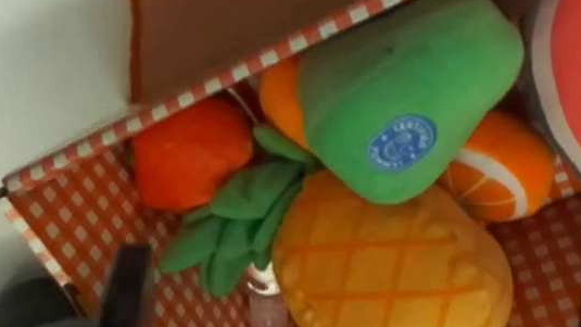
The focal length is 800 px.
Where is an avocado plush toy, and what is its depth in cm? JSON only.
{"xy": [404, 80], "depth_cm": 25.7}
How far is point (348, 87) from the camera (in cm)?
26.4
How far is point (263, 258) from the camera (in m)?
0.351
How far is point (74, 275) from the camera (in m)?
0.325
